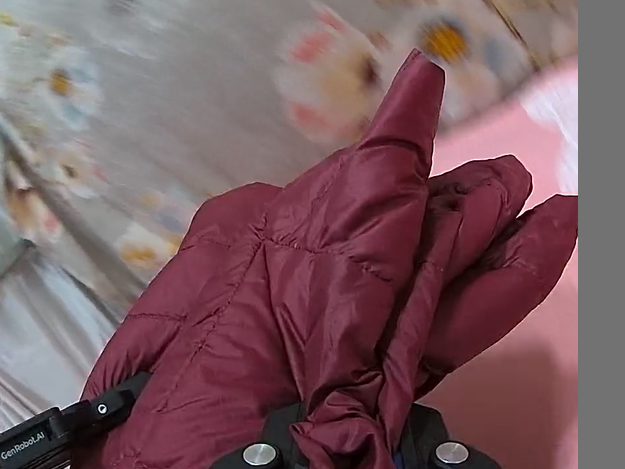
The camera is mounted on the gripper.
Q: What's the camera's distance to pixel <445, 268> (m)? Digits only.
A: 0.104
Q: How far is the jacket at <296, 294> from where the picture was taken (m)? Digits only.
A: 0.124
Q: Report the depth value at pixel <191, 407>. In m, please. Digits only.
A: 0.115
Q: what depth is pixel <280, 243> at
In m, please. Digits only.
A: 0.145
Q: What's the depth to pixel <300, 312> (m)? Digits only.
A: 0.119
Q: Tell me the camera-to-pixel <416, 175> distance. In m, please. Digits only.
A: 0.108
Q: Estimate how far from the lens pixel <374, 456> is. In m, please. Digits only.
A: 0.072
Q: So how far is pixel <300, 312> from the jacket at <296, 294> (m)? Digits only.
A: 0.007
